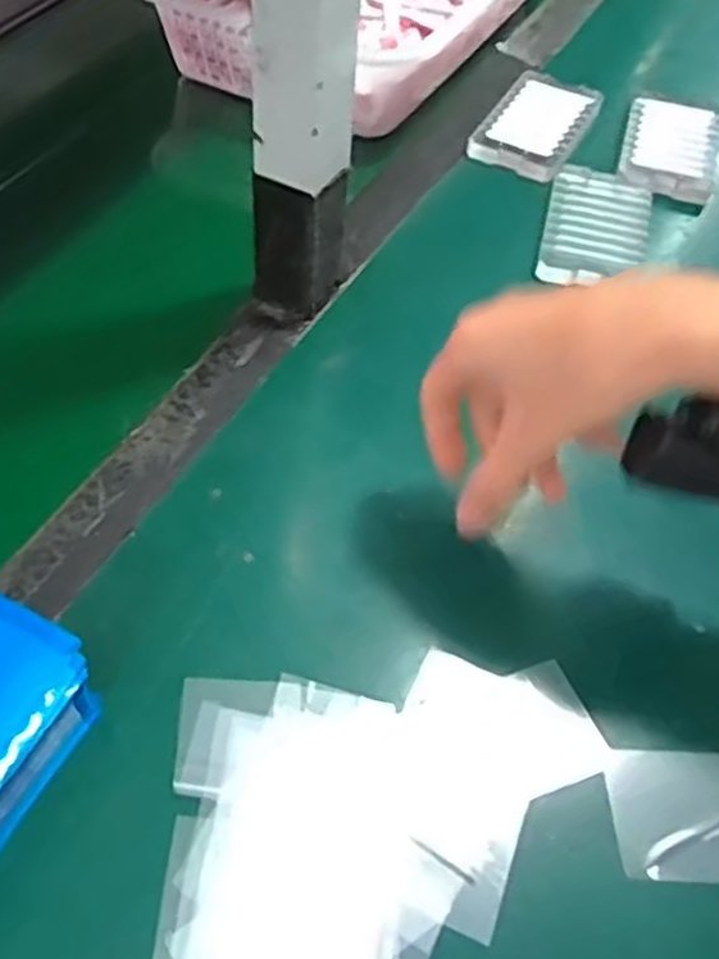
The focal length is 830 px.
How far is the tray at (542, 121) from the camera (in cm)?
65.2
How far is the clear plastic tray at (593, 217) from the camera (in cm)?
57.9
